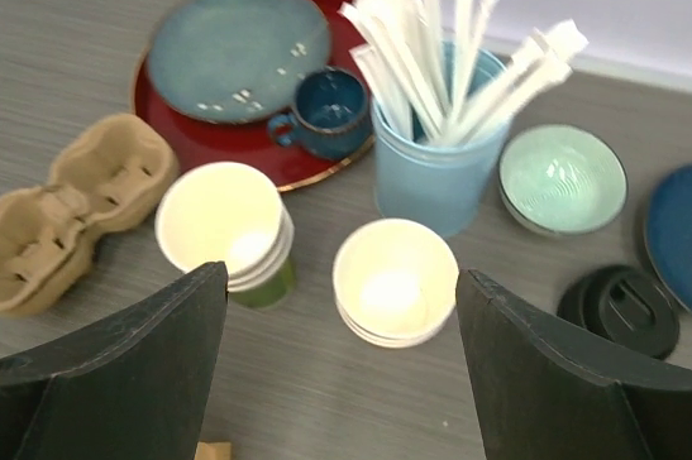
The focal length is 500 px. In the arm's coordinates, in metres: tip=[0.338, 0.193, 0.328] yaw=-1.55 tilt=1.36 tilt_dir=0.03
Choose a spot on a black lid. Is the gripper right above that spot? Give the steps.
Black lid: at (617, 302)
Spot straight below the gripper: (371, 412)
Error right in the image ≈ 0.204 m
Error up in the image ≈ 0.076 m
Image right, in the arm's axes = (cos(yaw), sin(yaw)) = (cos(-1.55), sin(-1.55)) = (0.021, -1.000)
Image up, in the arm's axes = (-sin(yaw), cos(yaw)) = (1.000, 0.021)
Move = error right · image right + error up · image up = 0.204 · (0.021, -1.000) + 0.076 · (1.000, 0.021) = (0.080, -0.202) m
Goal = tip + move = (0.338, 0.193) + (0.080, -0.202) = (0.418, -0.009) m
Length of the move = √(0.080² + (-0.202)²) = 0.217 m
Lined up (within 0.02 m)? 0.217 ≥ 0.02, so no
